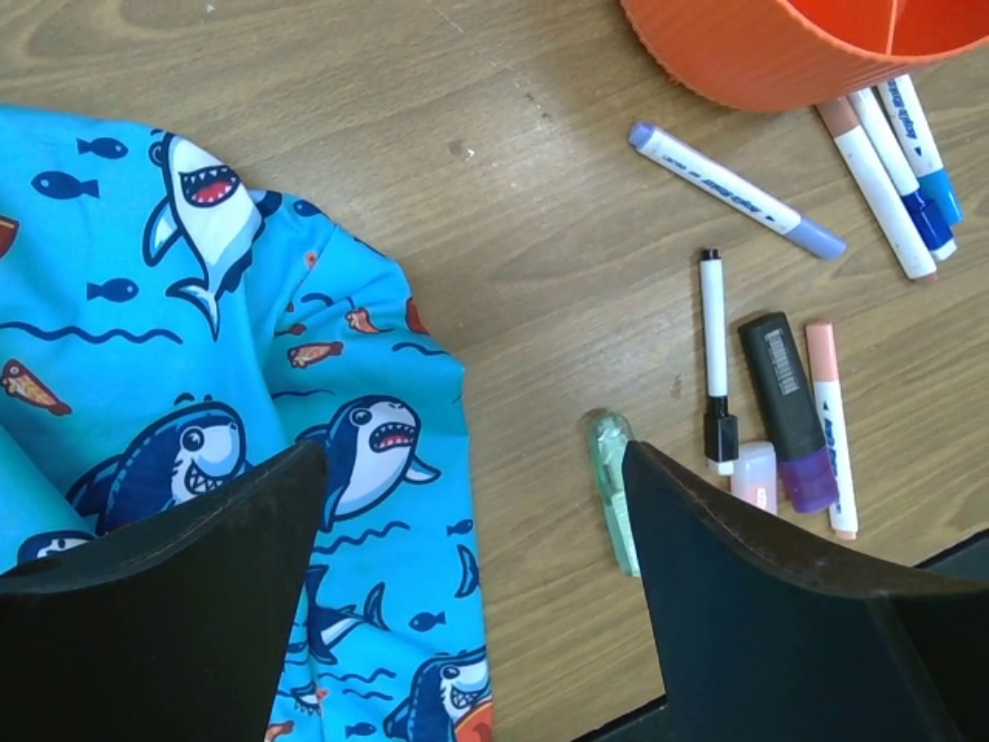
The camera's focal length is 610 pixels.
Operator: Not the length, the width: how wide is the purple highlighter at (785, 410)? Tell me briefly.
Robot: Around 2.6 cm across.
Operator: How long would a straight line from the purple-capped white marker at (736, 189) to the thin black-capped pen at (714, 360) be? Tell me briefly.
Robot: Close to 8.1 cm.
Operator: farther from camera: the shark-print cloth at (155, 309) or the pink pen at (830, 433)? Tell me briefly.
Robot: The pink pen, I'd say.
